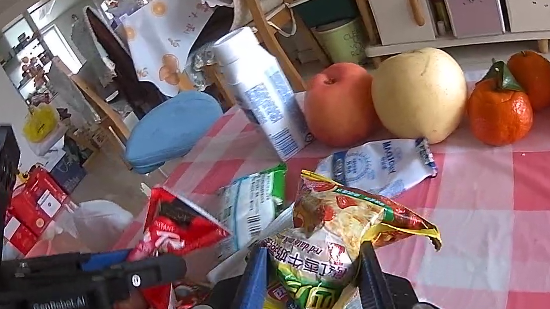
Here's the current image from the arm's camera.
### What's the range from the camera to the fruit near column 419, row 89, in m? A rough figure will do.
0.21 meters

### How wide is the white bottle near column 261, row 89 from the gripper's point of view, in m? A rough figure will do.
0.05 meters

